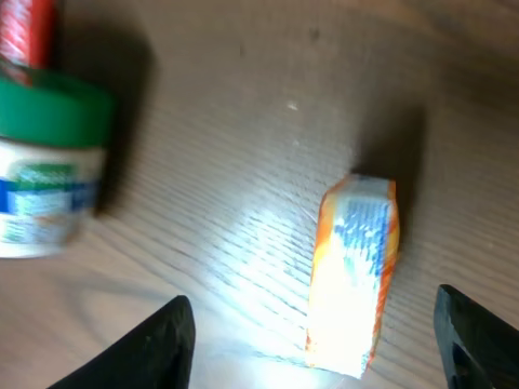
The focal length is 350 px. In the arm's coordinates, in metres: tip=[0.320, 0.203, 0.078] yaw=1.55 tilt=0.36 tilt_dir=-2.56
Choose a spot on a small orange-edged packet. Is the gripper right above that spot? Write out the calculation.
Small orange-edged packet: pixel (356, 249)
Spot straight below the gripper: (326, 274)
Error right in the image ≈ 0.010 m
Error up in the image ≈ 0.010 m
Image right, in the arm's axes = (cos(yaw), sin(yaw)) = (cos(1.55), sin(1.55)) = (0.021, 1.000)
Image up, in the arm's axes = (-sin(yaw), cos(yaw)) = (-1.000, 0.021)
Move = error right · image right + error up · image up = 0.010 · (0.021, 1.000) + 0.010 · (-1.000, 0.021) = (-0.010, 0.010) m
New position = tip + move = (0.320, 0.203) + (-0.010, 0.010) = (0.310, 0.213) m
Length of the move = √((-0.010)² + 0.010²) = 0.014 m
Lined up (within 0.02 m)? 0.014 < 0.02, so yes
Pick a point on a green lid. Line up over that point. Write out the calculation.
Green lid: pixel (34, 107)
Spot straight below the gripper: (326, 274)
Error right in the image ≈ -0.124 m
Error up in the image ≈ 0.062 m
Image right, in the arm's axes = (cos(yaw), sin(yaw)) = (cos(1.55), sin(1.55)) = (0.021, 1.000)
Image up, in the arm's axes = (-sin(yaw), cos(yaw)) = (-1.000, 0.021)
Move = error right · image right + error up · image up = -0.124 · (0.021, 1.000) + 0.062 · (-1.000, 0.021) = (-0.065, -0.123) m
New position = tip + move = (0.320, 0.203) + (-0.065, -0.123) = (0.255, 0.080) m
Length of the move = √((-0.065)² + (-0.123)²) = 0.139 m
Lined up before moving (within 0.02 m)? 0.139 ≥ 0.02, so no
